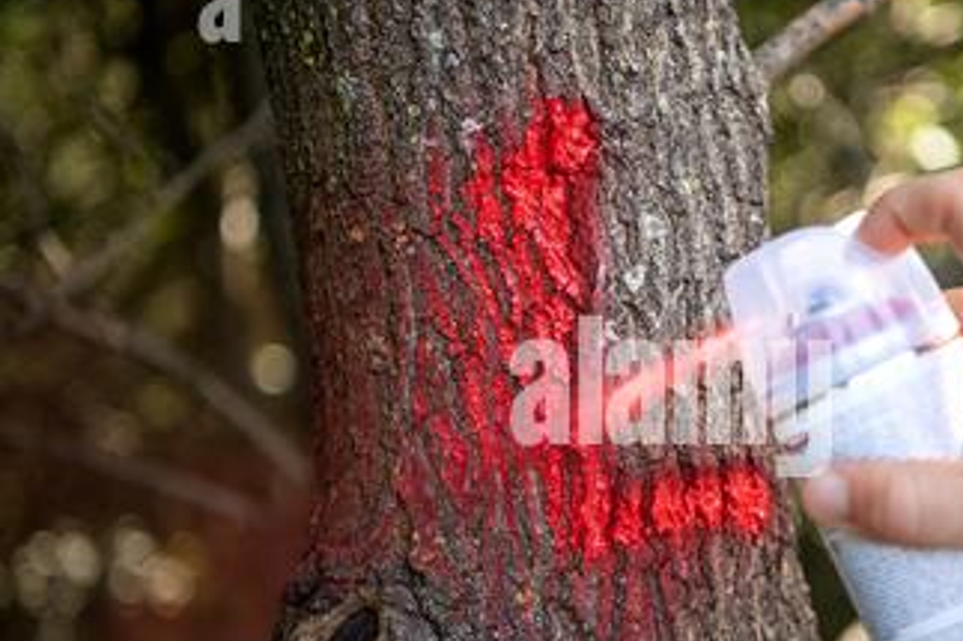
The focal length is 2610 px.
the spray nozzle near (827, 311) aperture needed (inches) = 2.5
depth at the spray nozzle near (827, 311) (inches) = 31.4
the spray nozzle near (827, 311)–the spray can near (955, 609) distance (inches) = 3.9
